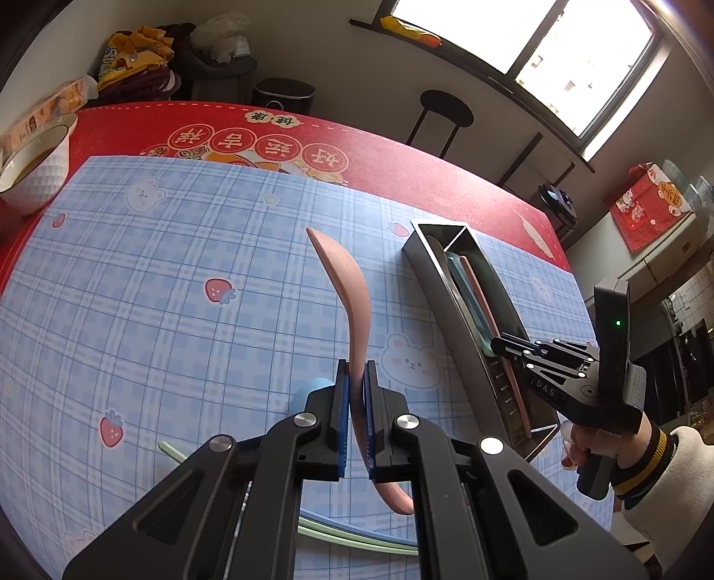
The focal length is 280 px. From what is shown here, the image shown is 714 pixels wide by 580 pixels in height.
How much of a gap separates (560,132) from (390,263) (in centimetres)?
163.1

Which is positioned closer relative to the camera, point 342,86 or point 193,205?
point 193,205

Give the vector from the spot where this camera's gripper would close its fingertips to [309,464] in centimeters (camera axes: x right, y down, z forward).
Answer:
(-1.1, 0.7, -7.2)

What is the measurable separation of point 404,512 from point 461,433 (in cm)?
14.4

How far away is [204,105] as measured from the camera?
36.2 cm

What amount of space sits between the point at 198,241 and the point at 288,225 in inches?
3.85

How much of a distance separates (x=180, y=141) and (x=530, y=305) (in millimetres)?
589

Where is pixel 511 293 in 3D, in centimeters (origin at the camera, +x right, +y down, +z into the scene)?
(22.9, -0.5, 35.7)

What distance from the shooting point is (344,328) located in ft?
0.802

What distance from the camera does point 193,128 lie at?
32.0 centimetres

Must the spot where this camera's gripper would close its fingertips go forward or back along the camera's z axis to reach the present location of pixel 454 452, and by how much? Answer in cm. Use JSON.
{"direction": "back", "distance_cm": 6.8}

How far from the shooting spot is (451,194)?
0.436 m

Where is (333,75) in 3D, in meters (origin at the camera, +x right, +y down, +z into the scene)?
(-0.086, -0.897, 0.841)

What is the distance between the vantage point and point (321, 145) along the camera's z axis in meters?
0.385

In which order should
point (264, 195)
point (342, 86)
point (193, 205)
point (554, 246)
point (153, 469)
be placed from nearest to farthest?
point (153, 469)
point (193, 205)
point (264, 195)
point (554, 246)
point (342, 86)

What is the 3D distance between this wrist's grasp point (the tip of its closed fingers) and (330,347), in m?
0.103

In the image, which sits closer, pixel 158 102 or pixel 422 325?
pixel 422 325

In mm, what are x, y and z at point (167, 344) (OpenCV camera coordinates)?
(-151, 39, 182)

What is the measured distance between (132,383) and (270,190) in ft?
0.833

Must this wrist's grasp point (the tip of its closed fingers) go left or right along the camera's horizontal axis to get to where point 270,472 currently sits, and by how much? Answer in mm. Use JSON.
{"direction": "left", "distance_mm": 18}

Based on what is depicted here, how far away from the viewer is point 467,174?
1.683ft

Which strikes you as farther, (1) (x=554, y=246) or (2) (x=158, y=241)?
(1) (x=554, y=246)

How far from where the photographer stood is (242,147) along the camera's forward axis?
327 millimetres

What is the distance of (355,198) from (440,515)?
34.5 cm

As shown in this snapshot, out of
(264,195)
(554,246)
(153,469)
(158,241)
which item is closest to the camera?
(153,469)

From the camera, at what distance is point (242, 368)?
7.76 inches

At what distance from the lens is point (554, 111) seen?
954mm
